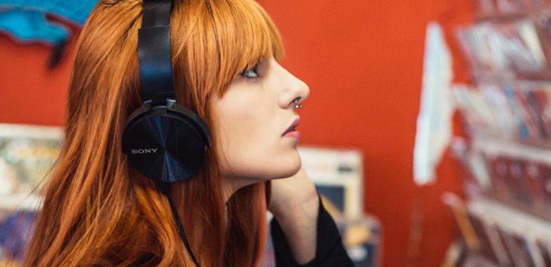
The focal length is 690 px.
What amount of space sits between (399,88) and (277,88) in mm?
1839

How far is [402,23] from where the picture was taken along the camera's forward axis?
2.79m

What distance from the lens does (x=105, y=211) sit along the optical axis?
1.02 m

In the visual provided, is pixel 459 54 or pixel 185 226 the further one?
pixel 459 54

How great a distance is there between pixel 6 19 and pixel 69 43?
0.25 meters

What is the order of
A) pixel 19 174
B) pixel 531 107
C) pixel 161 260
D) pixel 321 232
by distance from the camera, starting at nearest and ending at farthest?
pixel 161 260, pixel 321 232, pixel 531 107, pixel 19 174

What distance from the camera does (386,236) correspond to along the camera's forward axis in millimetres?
2868

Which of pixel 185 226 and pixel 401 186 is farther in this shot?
pixel 401 186

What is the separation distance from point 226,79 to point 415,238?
2.05 meters

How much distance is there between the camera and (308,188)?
1.26 meters

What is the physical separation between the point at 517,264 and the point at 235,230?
131 cm

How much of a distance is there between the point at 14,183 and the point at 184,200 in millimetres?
1615

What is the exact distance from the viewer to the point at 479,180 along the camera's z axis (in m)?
2.63

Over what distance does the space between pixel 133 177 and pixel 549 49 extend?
4.75 ft

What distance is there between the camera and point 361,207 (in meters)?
2.58

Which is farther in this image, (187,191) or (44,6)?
(44,6)

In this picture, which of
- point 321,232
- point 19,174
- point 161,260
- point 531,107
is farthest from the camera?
point 19,174

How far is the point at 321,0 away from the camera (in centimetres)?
275

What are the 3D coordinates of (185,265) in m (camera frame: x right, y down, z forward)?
(-0.13, 0.19, 1.02)

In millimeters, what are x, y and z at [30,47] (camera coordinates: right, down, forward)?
(-935, -330, 2686)

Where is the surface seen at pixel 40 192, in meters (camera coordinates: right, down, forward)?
(-0.40, 0.10, 1.21)

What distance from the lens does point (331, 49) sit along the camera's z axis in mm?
2778

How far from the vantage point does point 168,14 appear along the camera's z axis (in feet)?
3.17
